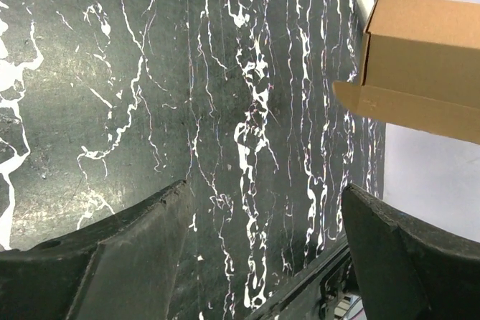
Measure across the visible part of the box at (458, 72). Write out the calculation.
Real size ≈ 14.0 cm
Opposite edges: (450, 136), (467, 3)
Size in the image = √((467 - 450)² + (136 - 3)²) = 134 px
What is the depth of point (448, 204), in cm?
71.7
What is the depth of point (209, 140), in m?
0.277
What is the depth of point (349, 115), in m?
0.550
